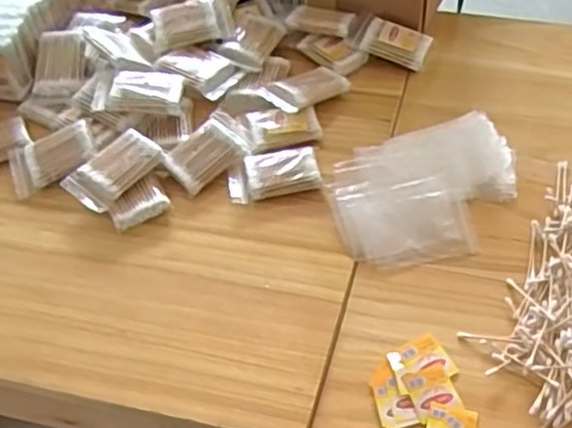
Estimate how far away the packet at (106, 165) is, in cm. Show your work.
Edge pixels: (79, 201), (149, 138)
Actual size ≈ 9.5 cm
Apparent size = √((149 - 79)² + (201 - 138)²) = 94 px
Focal length ≈ 670 px
Depth = focal length × actual size / apparent size = 670 × 9.5 / 94 = 67.7 cm
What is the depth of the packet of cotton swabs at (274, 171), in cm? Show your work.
Edge pixels: (227, 183), (318, 165)
Actual size ≈ 9.5 cm
Apparent size = √((318 - 227)² + (183 - 165)²) = 93 px
Depth = focal length × actual size / apparent size = 670 × 9.5 / 93 = 68.4 cm
